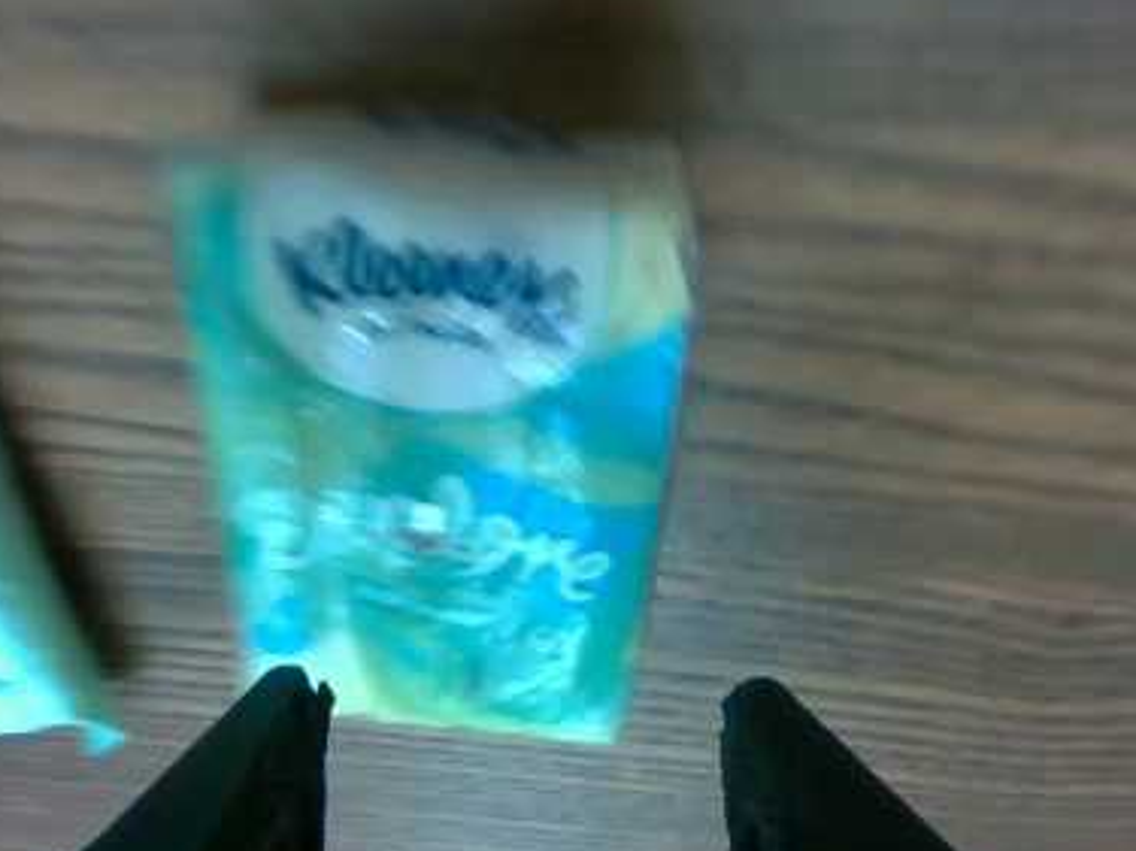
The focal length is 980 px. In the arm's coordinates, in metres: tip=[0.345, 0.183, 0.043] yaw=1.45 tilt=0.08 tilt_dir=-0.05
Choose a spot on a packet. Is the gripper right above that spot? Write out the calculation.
Packet: at (434, 264)
Spot straight below the gripper: (550, 593)
Error right in the picture ≈ -0.012 m
Error up in the picture ≈ 0.039 m
Picture right, in the arm's axes = (cos(yaw), sin(yaw)) = (cos(1.45), sin(1.45)) = (0.121, 0.993)
Picture up, in the arm's axes = (-sin(yaw), cos(yaw)) = (-0.993, 0.121)
Move = error right × picture right + error up × picture up = -0.012 × (0.121, 0.993) + 0.039 × (-0.993, 0.121) = (-0.040, -0.007) m
Target = tip + move = (0.345, 0.183) + (-0.040, -0.007) = (0.305, 0.176) m
Length of the move = √((-0.040)² + (-0.007)²) = 0.041 m
Lined up (within 0.02 m)? 0.041 ≥ 0.02, so no
